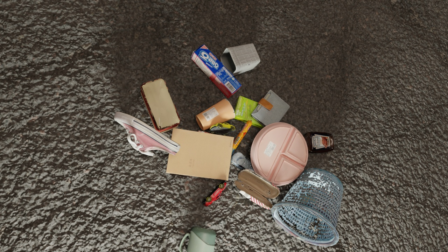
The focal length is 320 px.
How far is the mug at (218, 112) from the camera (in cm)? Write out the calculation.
Endpoints: (198, 124), (232, 106)
Real span ~ 13.5 cm
Span in pixels = sqrt((232 - 198)**2 + (124 - 106)**2) = 38 px
Distance = focal length * real span / span in pixels = 320 * 13.5 / 38 = 113.7 cm
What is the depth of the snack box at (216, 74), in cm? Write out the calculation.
Endpoints: (196, 49), (235, 92)
Real span ~ 21.3 cm
Span in pixels = sqrt((235 - 196)**2 + (92 - 49)**2) = 58 px
Distance = focal length * real span / span in pixels = 320 * 21.3 / 58 = 117.5 cm
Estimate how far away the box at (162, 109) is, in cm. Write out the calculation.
Endpoints: (150, 81), (169, 130)
Real span ~ 17.7 cm
Span in pixels = sqrt((169 - 150)**2 + (130 - 81)**2) = 53 px
Distance = focal length * real span / span in pixels = 320 * 17.7 / 53 = 106.9 cm
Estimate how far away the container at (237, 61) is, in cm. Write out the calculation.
Endpoints: (223, 64), (257, 52)
Real span ~ 13.4 cm
Span in pixels = sqrt((257 - 223)**2 + (64 - 52)**2) = 36 px
Distance = focal length * real span / span in pixels = 320 * 13.4 / 36 = 119.1 cm
